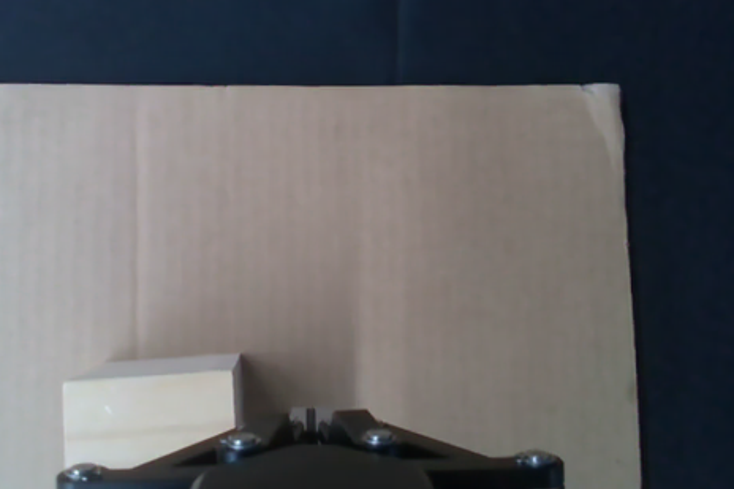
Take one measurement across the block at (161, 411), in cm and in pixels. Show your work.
Actual size: about 6.2 cm
Edge pixels: (64, 418), (240, 406)
Size in pixels = sqrt((240 - 64)^2 + (418 - 406)^2) = 176 px
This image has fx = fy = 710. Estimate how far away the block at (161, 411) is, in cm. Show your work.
Depth = focal length * actual size / size in pixels = 710 * 6.2 / 176 = 25.0 cm
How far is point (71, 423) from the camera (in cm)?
25.2
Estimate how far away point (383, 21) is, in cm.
34.0
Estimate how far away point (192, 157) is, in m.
0.33
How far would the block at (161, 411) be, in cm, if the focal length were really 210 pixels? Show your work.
Depth = focal length * actual size / size in pixels = 210 * 6.2 / 176 = 7.4 cm
